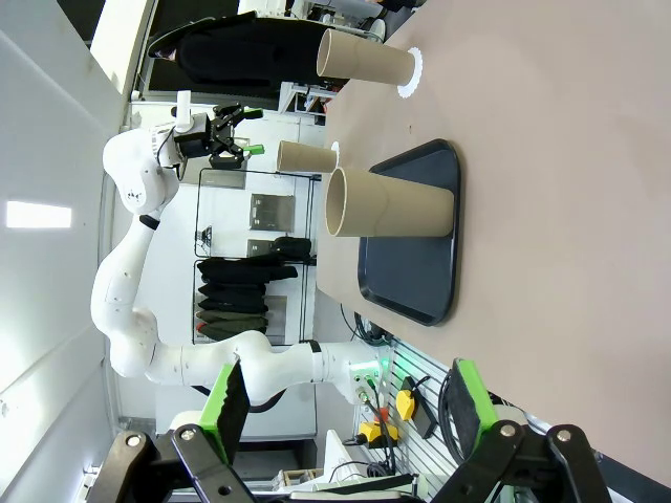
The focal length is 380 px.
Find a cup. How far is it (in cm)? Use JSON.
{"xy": [369, 204], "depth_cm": 43.2}
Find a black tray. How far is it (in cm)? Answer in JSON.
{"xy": [406, 272], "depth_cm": 61.3}
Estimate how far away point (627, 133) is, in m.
0.23
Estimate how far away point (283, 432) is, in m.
4.52
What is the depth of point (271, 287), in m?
4.21
